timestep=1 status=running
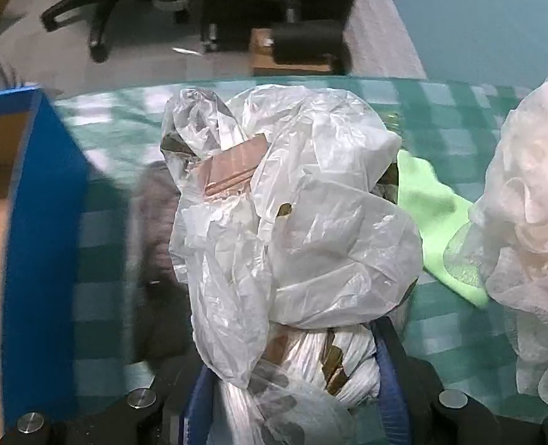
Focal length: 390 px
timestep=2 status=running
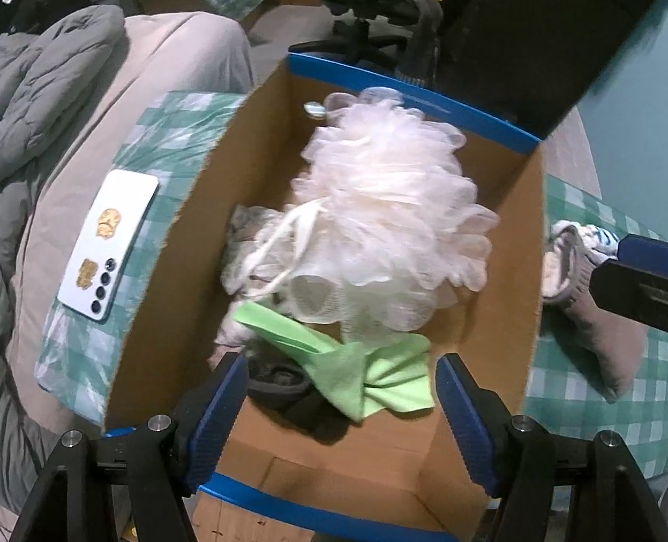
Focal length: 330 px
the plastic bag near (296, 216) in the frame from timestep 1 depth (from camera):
8.7 cm.
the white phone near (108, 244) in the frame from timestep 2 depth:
28.0 cm.
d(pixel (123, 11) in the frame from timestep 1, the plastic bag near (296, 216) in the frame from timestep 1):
156.6 cm.
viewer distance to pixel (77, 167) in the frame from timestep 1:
29.2 cm.
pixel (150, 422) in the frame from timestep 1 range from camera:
7.1 cm.
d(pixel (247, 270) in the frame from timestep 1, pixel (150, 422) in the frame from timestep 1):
4.1 cm.
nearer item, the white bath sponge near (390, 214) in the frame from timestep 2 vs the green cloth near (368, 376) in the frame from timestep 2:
The white bath sponge.
